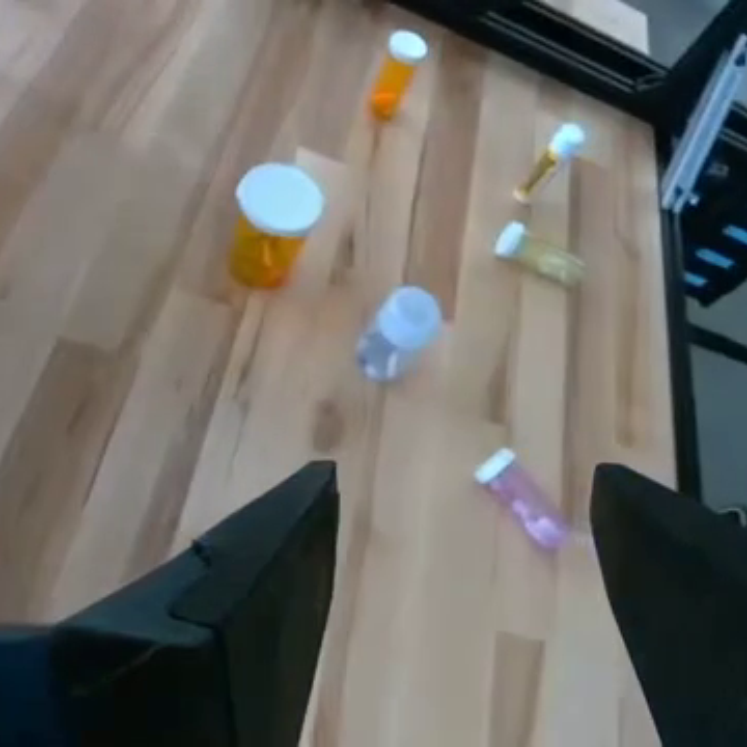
Suppose the small white-capped bottle located at (401,333) was accidentally set down in the yellow bottle located at (281,200)'s spot. To return it, should it go left or right in this view? Right
If the yellow bottle located at (281,200) is dragged toward the small white-capped bottle located at (401,333), which side of the yellow bottle located at (281,200) leads, right or left? Right
